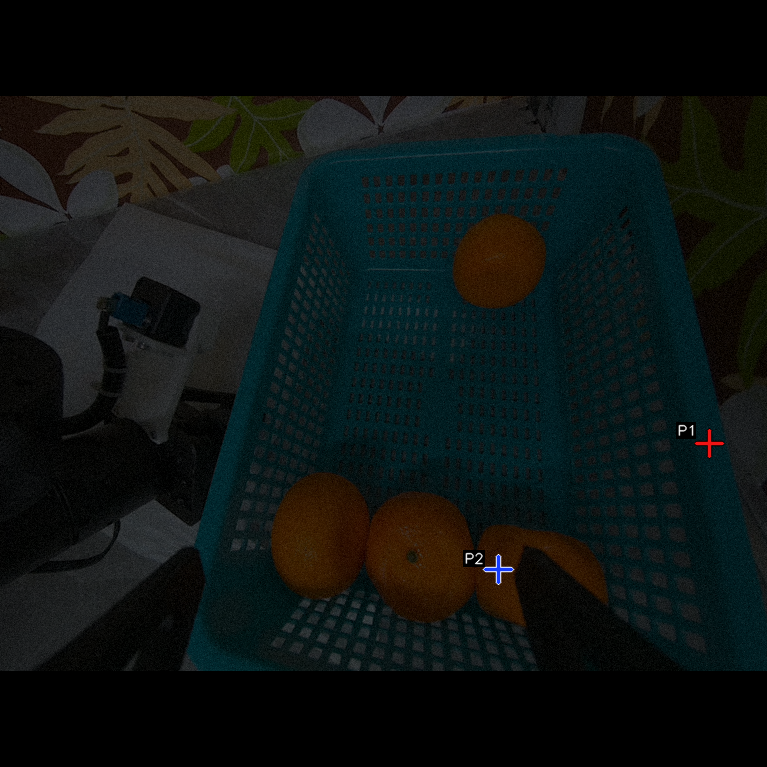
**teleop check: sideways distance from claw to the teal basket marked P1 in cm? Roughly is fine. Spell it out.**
Right by seventeen centimetres

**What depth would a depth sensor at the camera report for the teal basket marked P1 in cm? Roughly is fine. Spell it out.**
Sixteen centimetres

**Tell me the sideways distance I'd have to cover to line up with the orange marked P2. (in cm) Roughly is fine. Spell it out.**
Right by eight centimetres

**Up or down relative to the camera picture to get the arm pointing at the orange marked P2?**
Down

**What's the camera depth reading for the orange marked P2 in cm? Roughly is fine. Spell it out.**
Nineteen centimetres

